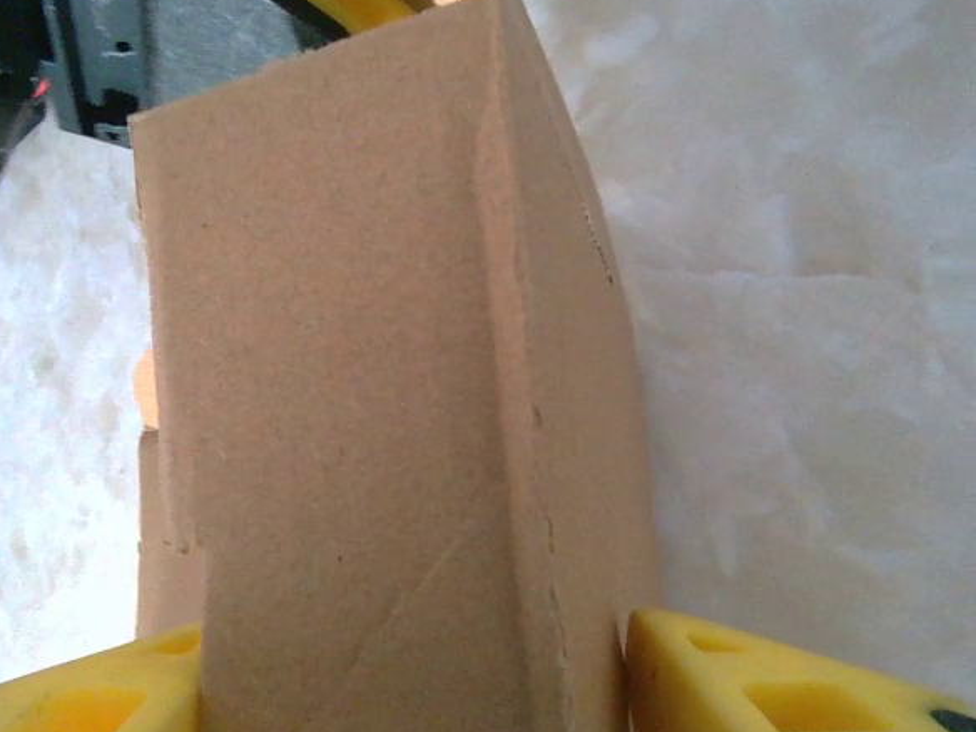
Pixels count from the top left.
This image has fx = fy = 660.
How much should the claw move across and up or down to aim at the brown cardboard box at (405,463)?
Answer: Left 4 mm / up 38 mm
